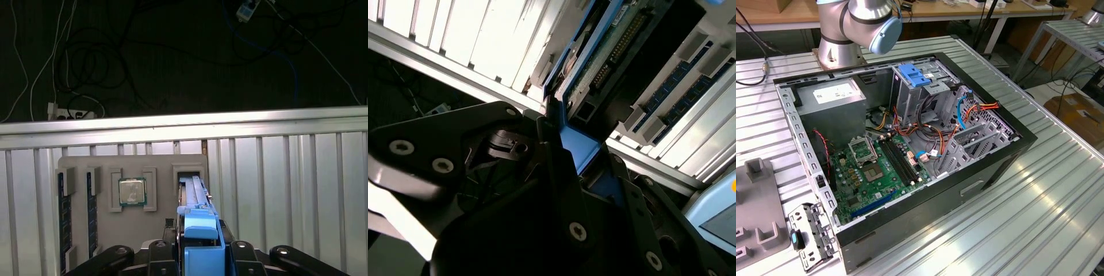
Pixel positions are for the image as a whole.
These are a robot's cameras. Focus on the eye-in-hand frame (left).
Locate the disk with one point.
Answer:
(193, 196)

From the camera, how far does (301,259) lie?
0.326ft

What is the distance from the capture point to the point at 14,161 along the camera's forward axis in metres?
0.320

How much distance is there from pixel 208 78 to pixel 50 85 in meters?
0.804

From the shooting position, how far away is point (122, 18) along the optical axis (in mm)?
1137

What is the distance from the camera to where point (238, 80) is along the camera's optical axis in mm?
1162

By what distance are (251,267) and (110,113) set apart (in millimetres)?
1143

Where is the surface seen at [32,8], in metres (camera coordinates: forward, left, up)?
(1.139, 0.767, 0.669)

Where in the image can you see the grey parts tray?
(156, 230)

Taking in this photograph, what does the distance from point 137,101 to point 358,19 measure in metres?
1.221

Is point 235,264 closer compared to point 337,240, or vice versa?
point 235,264

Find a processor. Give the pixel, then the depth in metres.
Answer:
(131,191), 0.305 metres

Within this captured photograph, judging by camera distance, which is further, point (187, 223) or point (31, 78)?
point (31, 78)

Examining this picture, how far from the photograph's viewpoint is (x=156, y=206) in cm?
30.8

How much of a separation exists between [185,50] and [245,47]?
30.7 cm

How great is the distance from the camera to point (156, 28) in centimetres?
114.1

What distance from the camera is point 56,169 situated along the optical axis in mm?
292

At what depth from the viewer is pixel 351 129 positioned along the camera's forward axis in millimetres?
333

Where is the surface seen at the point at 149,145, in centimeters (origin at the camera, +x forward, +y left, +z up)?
(32.6, 5.0, -0.7)

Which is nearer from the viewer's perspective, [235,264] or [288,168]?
[235,264]
